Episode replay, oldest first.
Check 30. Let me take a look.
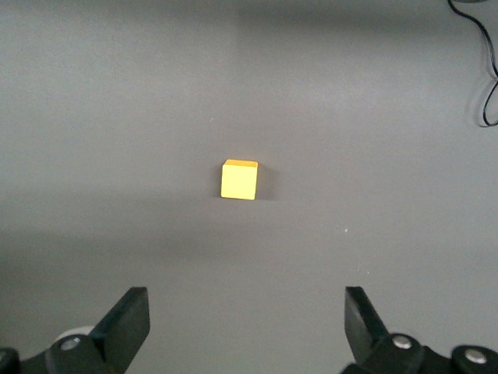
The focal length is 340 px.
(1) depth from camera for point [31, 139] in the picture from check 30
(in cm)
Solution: About 55 cm.
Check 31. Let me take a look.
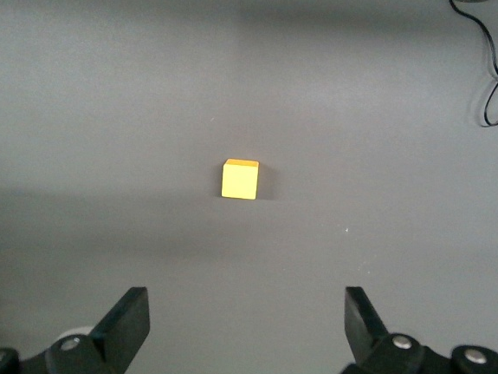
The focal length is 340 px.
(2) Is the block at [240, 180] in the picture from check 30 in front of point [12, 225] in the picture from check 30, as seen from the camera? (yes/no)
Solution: Yes.
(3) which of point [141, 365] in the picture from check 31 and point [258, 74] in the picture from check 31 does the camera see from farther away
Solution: Point [141, 365] in the picture from check 31.
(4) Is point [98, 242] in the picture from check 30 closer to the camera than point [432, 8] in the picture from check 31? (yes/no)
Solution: No.
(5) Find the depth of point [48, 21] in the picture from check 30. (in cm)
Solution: About 51 cm.
